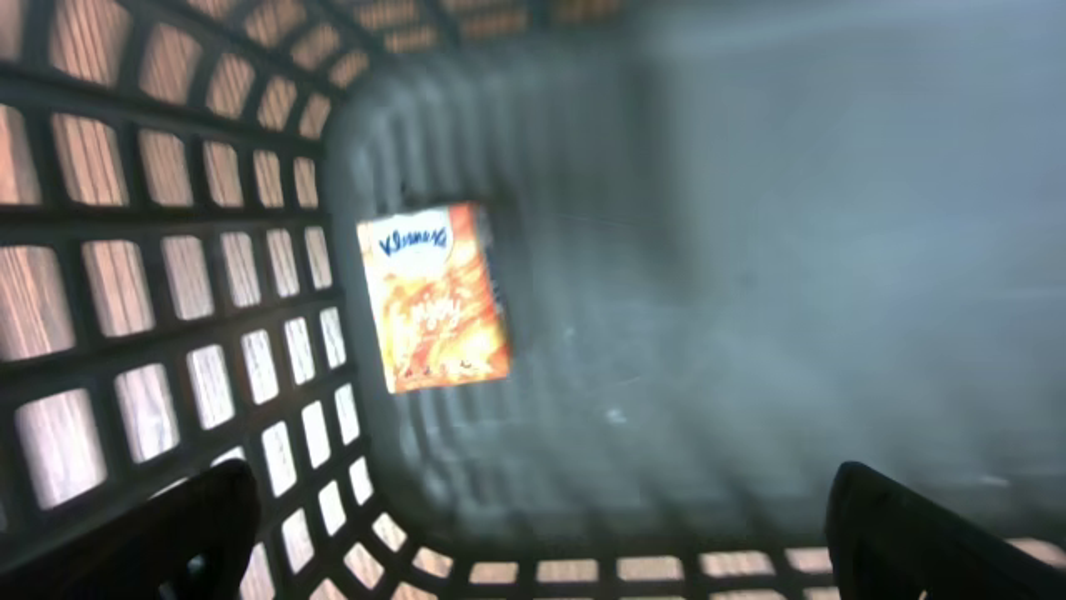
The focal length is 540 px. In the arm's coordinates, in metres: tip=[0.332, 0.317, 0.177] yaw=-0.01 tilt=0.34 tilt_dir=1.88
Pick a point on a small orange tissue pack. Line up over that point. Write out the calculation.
Small orange tissue pack: at (438, 310)
Where the gripper would land: (570, 327)
Gap right in the picture ≈ -0.055 m
Gap up in the picture ≈ 0.010 m
Picture right, in the arm's axes = (cos(yaw), sin(yaw)) = (cos(-0.01), sin(-0.01)) = (1.000, -0.010)
Picture up, in the arm's axes = (-sin(yaw), cos(yaw)) = (0.010, 1.000)
Move = gap right · picture right + gap up · picture up = -0.055 · (1.000, -0.010) + 0.010 · (0.010, 1.000) = (-0.055, 0.011) m
Target = tip + move = (0.332, 0.317) + (-0.055, 0.011) = (0.277, 0.328) m
Distance to move = √((-0.055)² + 0.011²) = 0.056 m
Lined up already (within 0.02 m)? 0.056 ≥ 0.02, so no
